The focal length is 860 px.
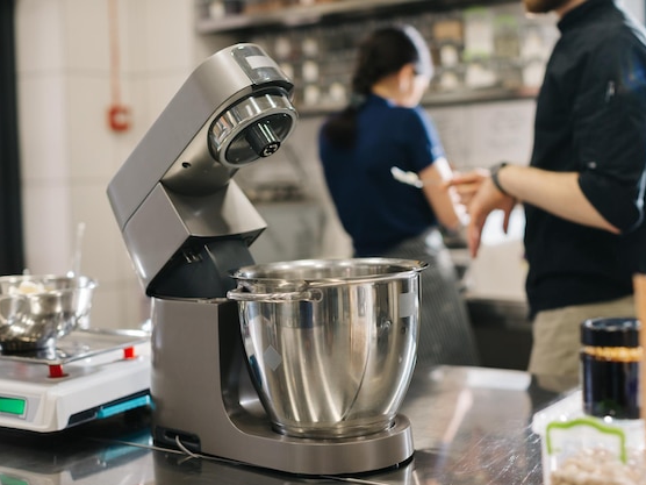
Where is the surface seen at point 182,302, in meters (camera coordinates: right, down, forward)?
(-0.16, 0.07, 1.01)

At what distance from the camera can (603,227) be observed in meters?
1.48

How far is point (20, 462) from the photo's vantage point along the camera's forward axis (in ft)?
3.33

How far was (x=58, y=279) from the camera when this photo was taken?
1280mm

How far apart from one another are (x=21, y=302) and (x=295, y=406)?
0.43 metres

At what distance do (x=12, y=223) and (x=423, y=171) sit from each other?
76.8 inches

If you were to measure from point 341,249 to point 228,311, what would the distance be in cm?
266

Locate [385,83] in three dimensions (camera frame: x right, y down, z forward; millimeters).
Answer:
(183, -468, 2541)

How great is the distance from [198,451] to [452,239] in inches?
84.9

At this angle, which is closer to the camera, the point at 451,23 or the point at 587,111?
the point at 587,111

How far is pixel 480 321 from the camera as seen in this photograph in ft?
9.42

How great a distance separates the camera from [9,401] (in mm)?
1058

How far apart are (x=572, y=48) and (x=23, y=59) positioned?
2.64 m

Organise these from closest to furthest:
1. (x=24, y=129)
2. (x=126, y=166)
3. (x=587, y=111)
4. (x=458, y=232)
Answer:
(x=126, y=166) → (x=587, y=111) → (x=458, y=232) → (x=24, y=129)

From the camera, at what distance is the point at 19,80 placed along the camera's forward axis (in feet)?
11.7

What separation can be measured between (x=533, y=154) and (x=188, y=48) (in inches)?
91.2

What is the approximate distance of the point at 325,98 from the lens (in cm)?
347

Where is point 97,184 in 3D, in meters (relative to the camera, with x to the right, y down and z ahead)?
(-0.93, -0.24, 3.55)

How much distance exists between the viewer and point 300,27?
3602 millimetres

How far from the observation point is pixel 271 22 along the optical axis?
3532 mm

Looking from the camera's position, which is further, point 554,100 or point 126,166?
point 554,100

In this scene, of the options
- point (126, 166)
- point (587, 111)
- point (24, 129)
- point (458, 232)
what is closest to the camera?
point (126, 166)
